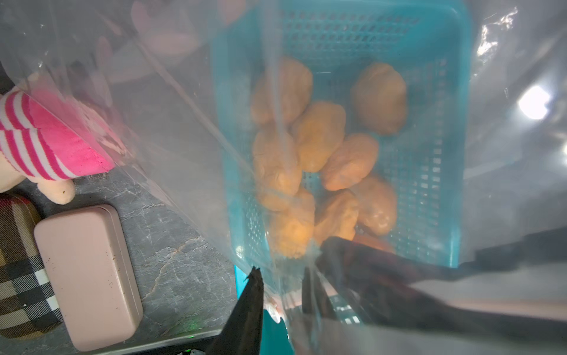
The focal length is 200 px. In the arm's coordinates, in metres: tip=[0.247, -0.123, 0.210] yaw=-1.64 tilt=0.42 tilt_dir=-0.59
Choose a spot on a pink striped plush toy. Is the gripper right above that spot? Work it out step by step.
Pink striped plush toy: at (69, 158)
Spot straight below the gripper: (253, 192)
Offset right in the picture ≈ -0.182 m
Offset up in the picture ≈ 0.052 m
Picture right, in the arm's axes = (cos(yaw), sin(yaw)) = (cos(-1.64), sin(-1.64)) = (-0.069, -0.998)
Picture up, in the arm's axes = (-sin(yaw), cos(yaw)) = (0.998, -0.069)
Move = offset right · picture right + offset up · picture up = -0.182 · (-0.069, -0.998) + 0.052 · (0.998, -0.069) = (0.064, 0.178) m
Goal = tip + move = (0.247, -0.123) + (0.064, 0.178) = (0.311, 0.055) m
Length of the move = √(0.064² + 0.178²) = 0.189 m
Lined up (within 0.02 m)? 0.189 ≥ 0.02, so no
